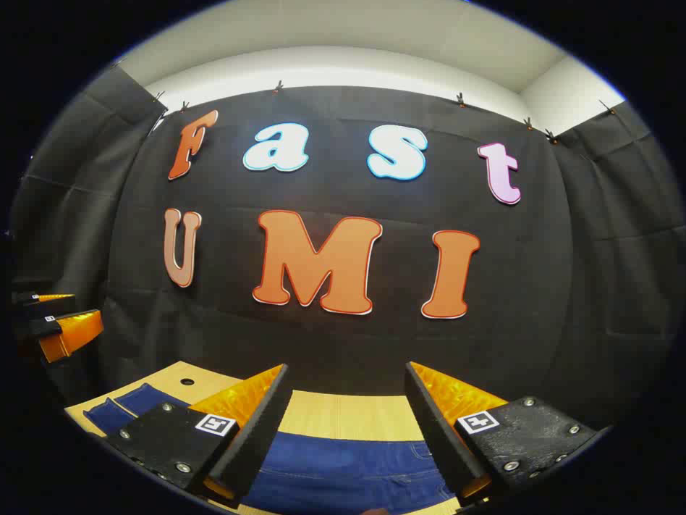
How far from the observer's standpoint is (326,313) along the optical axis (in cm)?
66.8

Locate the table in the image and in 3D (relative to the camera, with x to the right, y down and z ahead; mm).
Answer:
[349, 415], at (20, 570, 580)

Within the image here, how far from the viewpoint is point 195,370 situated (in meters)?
0.71

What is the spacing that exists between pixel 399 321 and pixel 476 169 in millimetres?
657

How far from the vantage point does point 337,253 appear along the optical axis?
65.5cm

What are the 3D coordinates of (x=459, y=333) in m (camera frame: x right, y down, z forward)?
(0.394, 0.289, 0.676)

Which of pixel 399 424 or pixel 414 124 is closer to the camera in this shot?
pixel 399 424

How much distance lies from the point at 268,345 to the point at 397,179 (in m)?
0.74

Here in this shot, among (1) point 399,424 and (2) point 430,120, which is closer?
(1) point 399,424

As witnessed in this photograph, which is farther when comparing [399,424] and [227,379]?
[227,379]

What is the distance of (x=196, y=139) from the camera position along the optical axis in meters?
0.67

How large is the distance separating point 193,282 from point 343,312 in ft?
1.76

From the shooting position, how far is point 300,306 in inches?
26.32

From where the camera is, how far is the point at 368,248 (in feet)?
2.15

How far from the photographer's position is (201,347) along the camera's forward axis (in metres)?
0.72

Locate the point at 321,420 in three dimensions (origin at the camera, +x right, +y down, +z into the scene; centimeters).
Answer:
(-6.5, 55.9, 53.8)

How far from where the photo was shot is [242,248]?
0.67 meters

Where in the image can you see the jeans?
[349,469]

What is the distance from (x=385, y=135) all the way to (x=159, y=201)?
2.927 ft
